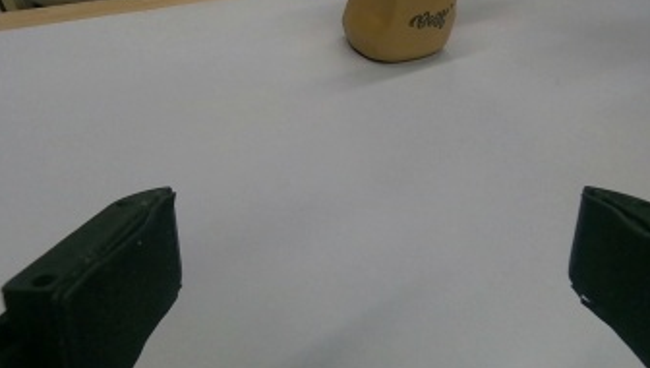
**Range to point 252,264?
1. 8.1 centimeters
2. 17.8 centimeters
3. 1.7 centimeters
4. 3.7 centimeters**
2

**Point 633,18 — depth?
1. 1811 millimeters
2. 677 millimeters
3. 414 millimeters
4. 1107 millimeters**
3

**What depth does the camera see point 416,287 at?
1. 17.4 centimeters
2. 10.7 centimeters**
1

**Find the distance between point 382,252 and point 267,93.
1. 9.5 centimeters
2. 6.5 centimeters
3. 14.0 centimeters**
3

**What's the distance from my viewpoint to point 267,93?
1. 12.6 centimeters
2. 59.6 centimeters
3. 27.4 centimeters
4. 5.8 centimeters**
3

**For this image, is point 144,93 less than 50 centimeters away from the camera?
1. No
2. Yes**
2

